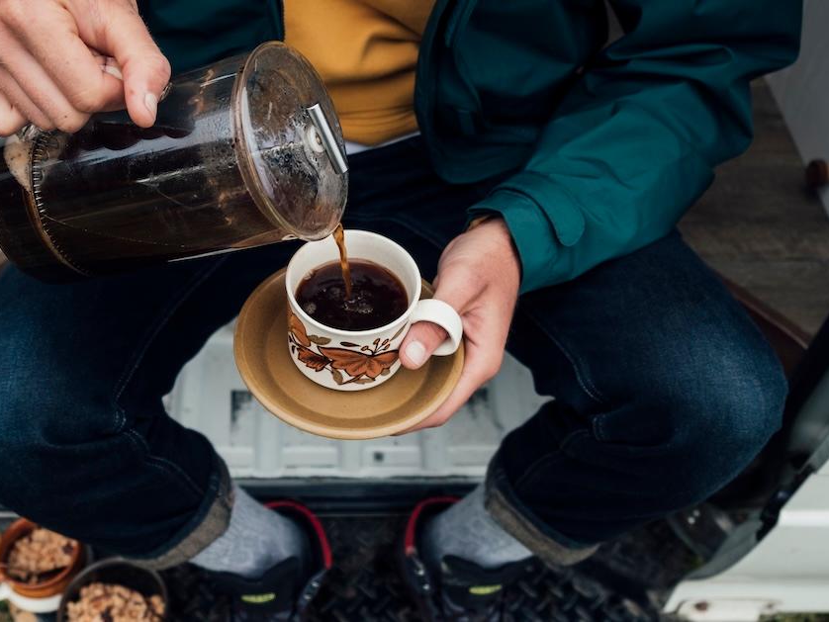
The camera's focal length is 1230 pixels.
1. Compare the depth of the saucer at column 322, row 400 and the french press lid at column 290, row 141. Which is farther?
The saucer is farther.
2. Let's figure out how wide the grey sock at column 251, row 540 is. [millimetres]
I'd say 85 mm.
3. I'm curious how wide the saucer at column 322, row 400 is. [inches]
About 5.1 in across.
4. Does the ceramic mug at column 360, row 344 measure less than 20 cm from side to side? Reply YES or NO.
YES.
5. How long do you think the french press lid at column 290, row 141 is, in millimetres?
107 mm.
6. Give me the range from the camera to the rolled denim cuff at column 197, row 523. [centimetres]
Around 85.4 cm.
